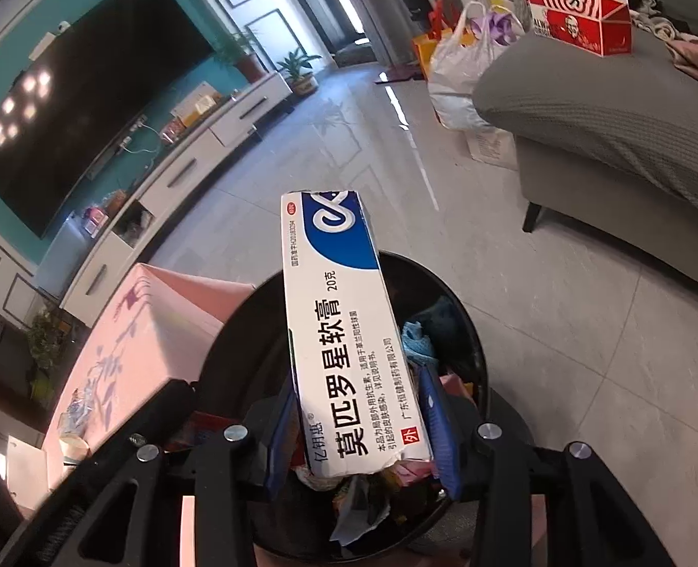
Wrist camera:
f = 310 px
Q: Does the point at column 170, row 490 lie farther from the camera than the point at column 319, row 474? True or false?
A: False.
Q: camera to the point at column 282, row 335 distance pls
A: 285 millimetres.
Q: How far apart, point to point, are the point at column 282, row 335 and the point at column 588, row 438?
A: 528 millimetres.
Q: Between the point at column 170, row 490 and the point at column 319, row 474, what's the distance?
A: 47 millimetres.
Q: Taking the point at column 588, row 438 as the closer one, how much farther is the point at column 111, row 307?
A: 120 millimetres.
Q: what is distance of the point at column 496, row 94 to the camera
A: 394 millimetres.
